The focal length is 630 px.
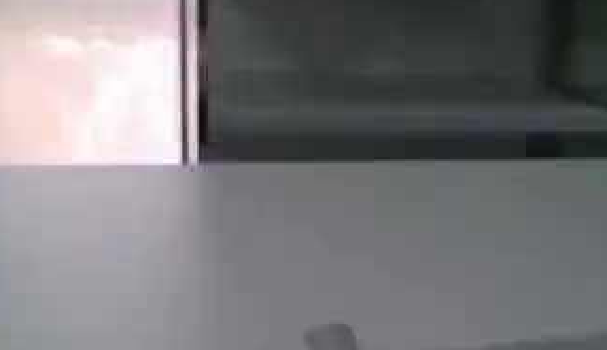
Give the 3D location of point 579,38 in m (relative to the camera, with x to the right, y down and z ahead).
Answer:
(0.682, -0.334, 1.589)

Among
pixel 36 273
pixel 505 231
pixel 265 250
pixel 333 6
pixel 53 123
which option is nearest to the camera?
pixel 36 273

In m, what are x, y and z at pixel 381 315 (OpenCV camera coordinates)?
(0.045, 0.081, 0.358)

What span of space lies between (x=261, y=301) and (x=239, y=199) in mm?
175

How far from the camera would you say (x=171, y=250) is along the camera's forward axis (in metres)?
0.43

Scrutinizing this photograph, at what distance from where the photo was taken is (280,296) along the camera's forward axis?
1.224 feet

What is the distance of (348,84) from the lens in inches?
56.75

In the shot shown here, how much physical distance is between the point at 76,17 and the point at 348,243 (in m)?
1.36

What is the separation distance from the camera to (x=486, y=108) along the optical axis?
1310 millimetres

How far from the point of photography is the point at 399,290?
0.39 m

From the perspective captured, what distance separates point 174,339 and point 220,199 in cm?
21.7

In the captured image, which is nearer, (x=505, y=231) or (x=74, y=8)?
(x=505, y=231)

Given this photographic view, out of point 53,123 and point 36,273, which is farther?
point 53,123

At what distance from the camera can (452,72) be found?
1.63 metres

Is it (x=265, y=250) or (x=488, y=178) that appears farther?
(x=488, y=178)

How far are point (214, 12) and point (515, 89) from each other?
73.3cm

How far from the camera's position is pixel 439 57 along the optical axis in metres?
1.61

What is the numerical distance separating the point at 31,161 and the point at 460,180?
1.39m

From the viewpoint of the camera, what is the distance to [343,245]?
0.45 metres

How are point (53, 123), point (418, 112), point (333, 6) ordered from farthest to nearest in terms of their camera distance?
point (53, 123), point (333, 6), point (418, 112)

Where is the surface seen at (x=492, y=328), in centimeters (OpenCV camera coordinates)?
(10.6, 8.6, 34.7)

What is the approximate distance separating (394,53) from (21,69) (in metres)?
0.95

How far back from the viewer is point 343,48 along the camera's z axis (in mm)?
1547
